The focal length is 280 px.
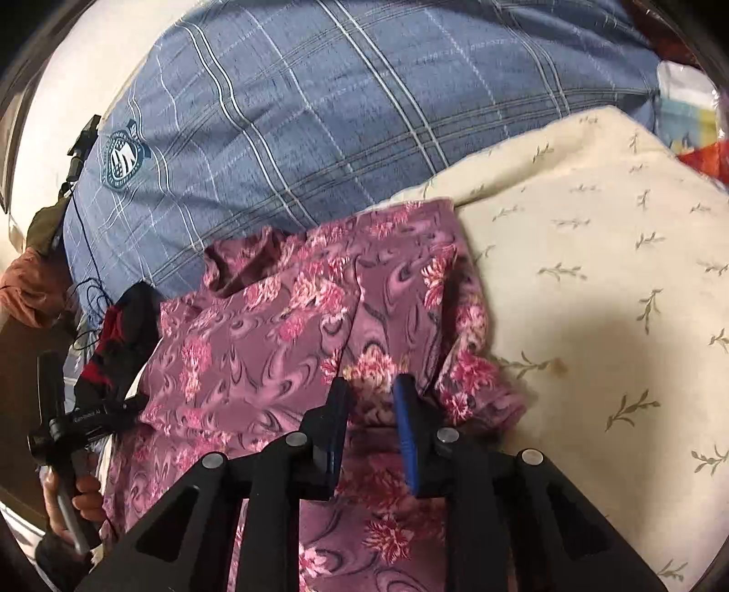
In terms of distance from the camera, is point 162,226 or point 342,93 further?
point 162,226

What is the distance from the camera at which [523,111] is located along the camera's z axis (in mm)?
184

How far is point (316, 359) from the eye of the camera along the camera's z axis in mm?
150

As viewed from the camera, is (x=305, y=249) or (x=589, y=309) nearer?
(x=589, y=309)

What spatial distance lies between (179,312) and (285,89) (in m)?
0.320

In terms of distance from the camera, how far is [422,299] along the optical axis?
135 millimetres

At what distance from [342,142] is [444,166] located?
0.329 feet

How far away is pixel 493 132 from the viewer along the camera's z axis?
20.4cm

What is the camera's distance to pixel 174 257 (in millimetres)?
333

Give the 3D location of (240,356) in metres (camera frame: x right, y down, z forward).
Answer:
(-0.093, 0.033, 0.186)

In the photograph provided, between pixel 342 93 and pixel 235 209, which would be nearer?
pixel 342 93

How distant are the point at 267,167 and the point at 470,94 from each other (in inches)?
8.60

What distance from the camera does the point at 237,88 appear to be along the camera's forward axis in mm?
209

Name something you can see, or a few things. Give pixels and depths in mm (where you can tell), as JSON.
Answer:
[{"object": "pillow", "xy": [615, 273]}, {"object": "plaid sheet", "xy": [319, 114], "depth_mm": 220}]

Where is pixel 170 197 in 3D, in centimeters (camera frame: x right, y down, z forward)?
(-27.1, -15.4, 28.8)

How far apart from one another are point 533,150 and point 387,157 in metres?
0.138

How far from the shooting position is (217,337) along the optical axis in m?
0.214

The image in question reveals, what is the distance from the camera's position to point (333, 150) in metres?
0.240
